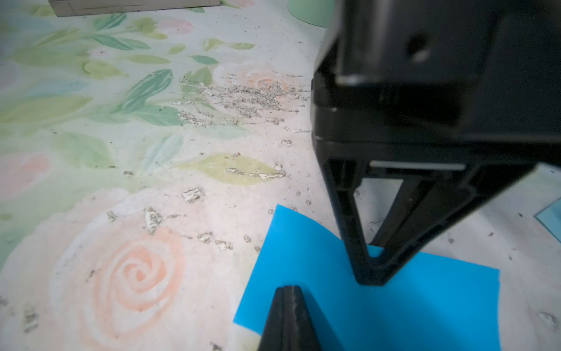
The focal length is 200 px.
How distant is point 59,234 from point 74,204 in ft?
0.053

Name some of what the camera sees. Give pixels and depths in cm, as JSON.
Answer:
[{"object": "paper", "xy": [303, 252], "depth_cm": 11.2}]

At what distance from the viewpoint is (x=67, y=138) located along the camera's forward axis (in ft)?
0.431

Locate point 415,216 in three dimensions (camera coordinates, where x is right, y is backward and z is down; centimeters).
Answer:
(5.7, -8.6, 1.4)

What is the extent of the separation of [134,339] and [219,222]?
0.058 m

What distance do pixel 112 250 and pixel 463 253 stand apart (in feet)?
0.688

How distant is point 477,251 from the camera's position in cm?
13.3

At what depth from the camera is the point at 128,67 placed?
18.0cm

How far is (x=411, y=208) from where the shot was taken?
3.47 inches

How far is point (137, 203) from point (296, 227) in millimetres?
95

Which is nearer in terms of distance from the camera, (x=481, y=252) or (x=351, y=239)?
(x=351, y=239)

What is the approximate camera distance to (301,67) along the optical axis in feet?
0.749

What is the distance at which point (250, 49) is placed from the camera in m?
0.233

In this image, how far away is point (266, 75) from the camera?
0.209 metres

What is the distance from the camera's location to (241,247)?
4.38 inches

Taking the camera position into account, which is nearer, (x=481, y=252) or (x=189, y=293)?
(x=189, y=293)

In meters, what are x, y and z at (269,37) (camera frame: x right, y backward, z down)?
(-0.018, -0.258, -0.176)

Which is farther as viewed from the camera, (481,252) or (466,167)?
(481,252)
